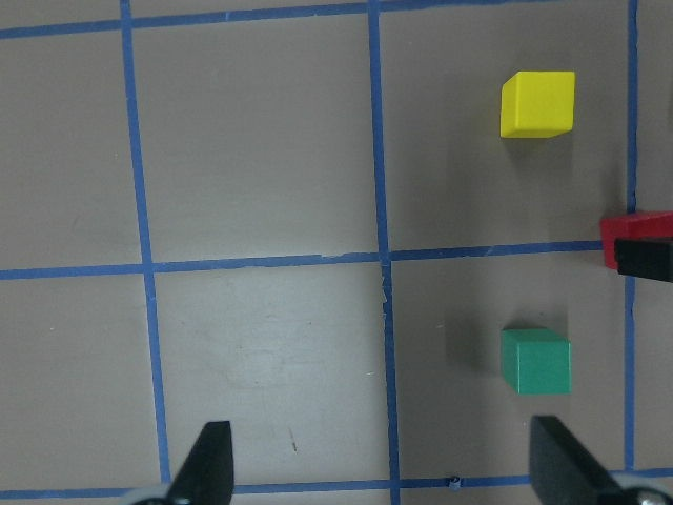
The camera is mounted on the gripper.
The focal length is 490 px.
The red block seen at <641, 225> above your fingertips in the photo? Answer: yes
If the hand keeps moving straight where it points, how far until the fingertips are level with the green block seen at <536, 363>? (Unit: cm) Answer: around 27.4 cm
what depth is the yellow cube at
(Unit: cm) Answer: around 42.1 cm
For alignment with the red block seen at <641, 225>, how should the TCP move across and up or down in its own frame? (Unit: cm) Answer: right 25.1 cm, up 5.2 cm
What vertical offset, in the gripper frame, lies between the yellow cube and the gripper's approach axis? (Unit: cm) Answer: up 16.1 cm
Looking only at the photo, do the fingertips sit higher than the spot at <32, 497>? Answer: yes
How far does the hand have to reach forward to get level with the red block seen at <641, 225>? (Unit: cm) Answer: around 27.6 cm
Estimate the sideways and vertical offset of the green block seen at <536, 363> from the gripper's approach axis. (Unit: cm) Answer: right 16.3 cm, down 7.2 cm
